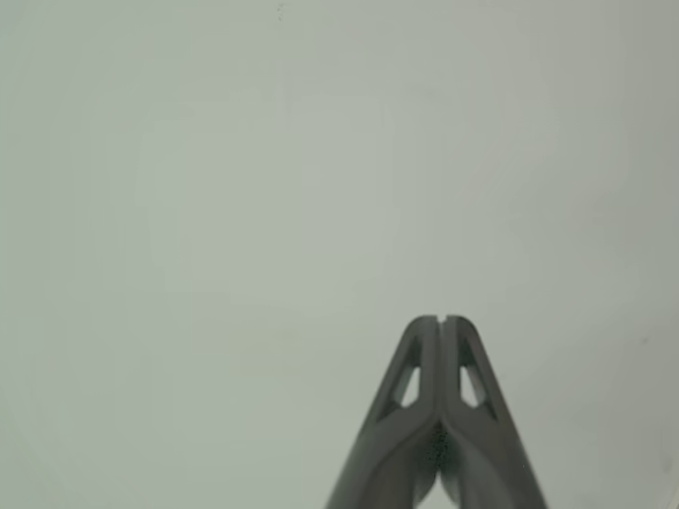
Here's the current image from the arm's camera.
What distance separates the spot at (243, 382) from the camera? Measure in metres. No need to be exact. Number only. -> 0.69
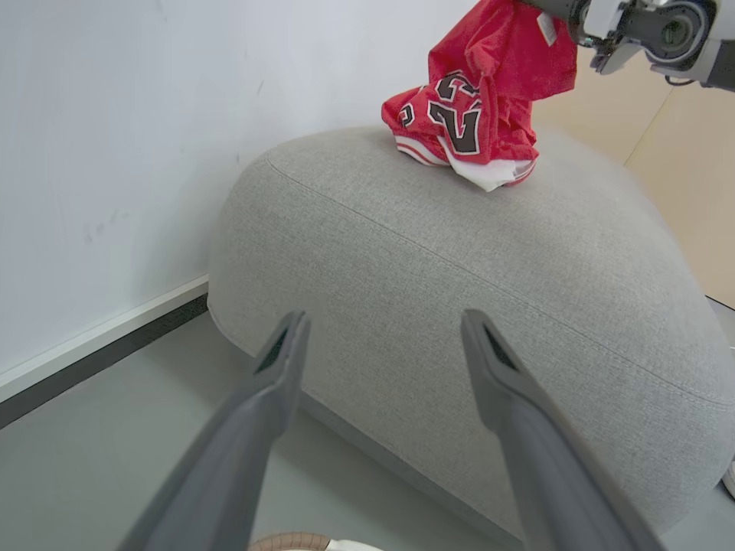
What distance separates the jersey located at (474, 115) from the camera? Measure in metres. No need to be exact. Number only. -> 0.37
